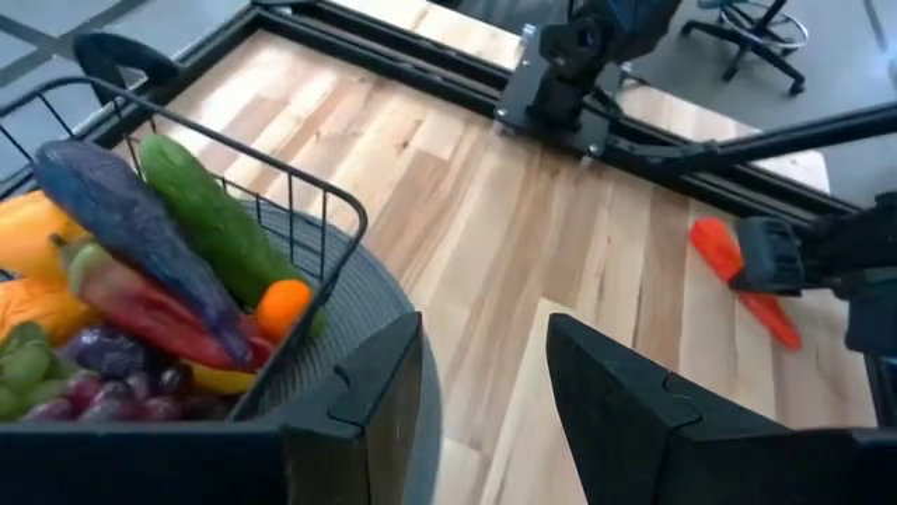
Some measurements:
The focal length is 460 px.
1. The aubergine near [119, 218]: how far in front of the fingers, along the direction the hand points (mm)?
141 mm along the approach axis.
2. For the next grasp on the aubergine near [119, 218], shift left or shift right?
Hmm, left.
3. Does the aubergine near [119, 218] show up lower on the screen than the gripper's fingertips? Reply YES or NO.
NO.
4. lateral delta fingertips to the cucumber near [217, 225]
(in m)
Roughly 0.157 m to the left.
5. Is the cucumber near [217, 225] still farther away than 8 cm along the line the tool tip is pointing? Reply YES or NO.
YES
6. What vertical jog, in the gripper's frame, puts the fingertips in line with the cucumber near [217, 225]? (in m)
It's 0.023 m down.
